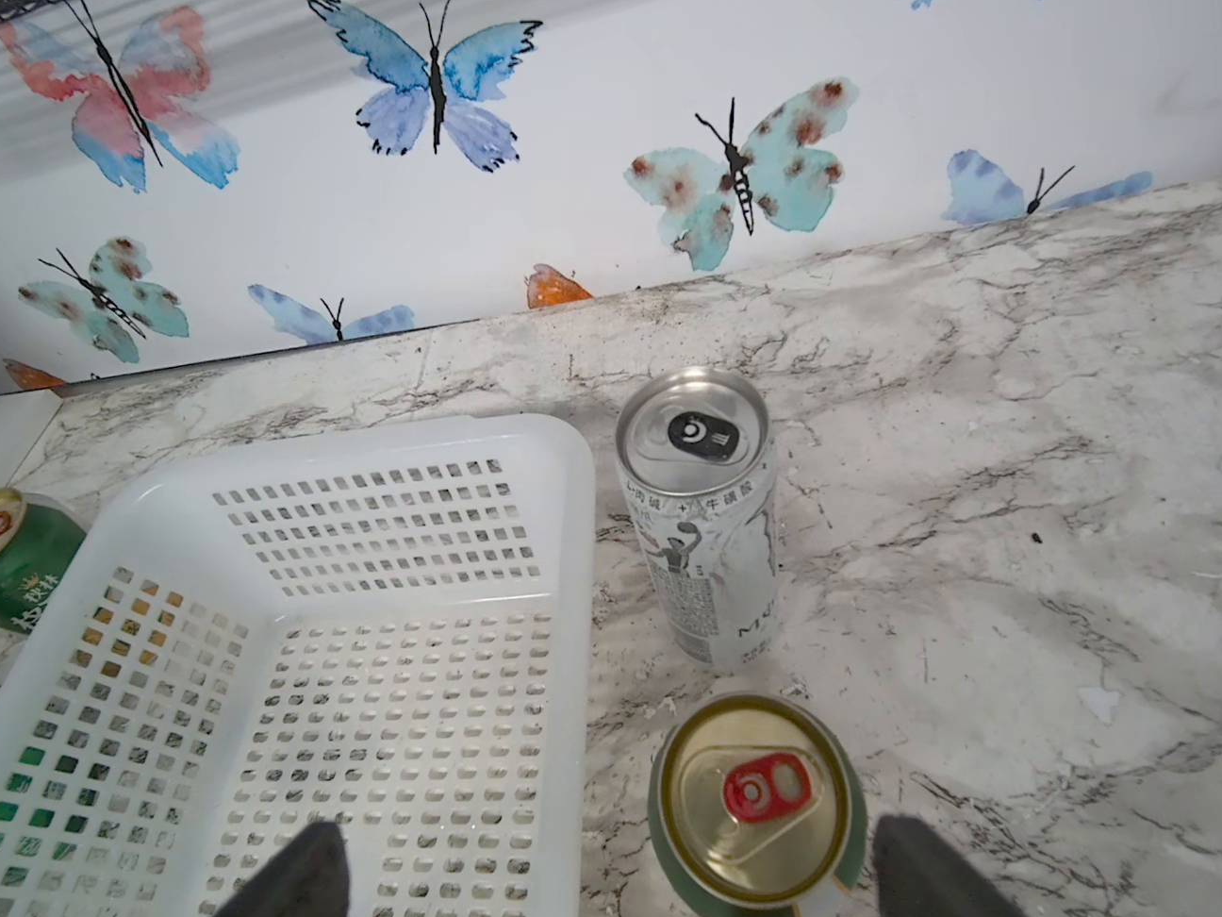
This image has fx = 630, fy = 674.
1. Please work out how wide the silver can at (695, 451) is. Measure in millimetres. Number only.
48
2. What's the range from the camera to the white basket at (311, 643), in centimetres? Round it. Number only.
38
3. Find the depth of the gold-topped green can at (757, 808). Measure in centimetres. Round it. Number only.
18
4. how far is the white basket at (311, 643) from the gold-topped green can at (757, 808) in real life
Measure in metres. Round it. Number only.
0.29
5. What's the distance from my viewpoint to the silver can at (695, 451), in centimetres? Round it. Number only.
21
